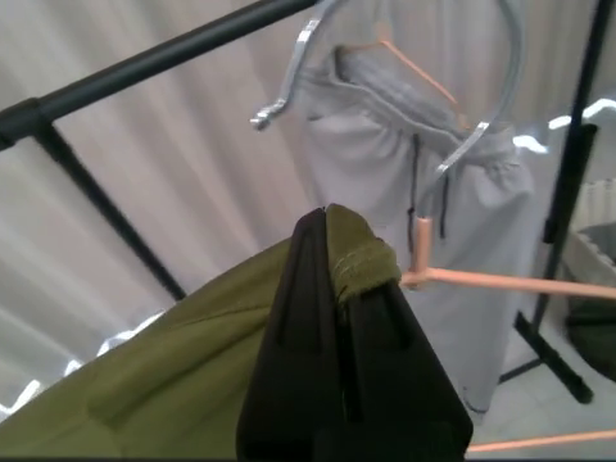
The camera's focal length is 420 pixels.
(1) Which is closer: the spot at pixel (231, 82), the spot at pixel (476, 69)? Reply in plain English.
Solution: Comparing the spot at pixel (231, 82) and the spot at pixel (476, 69), the smaller distance from the camera belongs to the spot at pixel (231, 82).
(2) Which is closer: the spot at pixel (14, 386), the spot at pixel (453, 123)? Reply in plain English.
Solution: Comparing the spot at pixel (14, 386) and the spot at pixel (453, 123), the smaller distance from the camera belongs to the spot at pixel (453, 123).
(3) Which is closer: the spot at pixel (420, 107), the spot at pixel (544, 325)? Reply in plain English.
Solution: Comparing the spot at pixel (420, 107) and the spot at pixel (544, 325), the smaller distance from the camera belongs to the spot at pixel (420, 107).
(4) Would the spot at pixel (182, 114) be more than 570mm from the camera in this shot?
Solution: yes
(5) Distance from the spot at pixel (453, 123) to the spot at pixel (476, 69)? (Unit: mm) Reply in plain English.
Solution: The 3D distance between the spot at pixel (476, 69) and the spot at pixel (453, 123) comes to 1085mm.
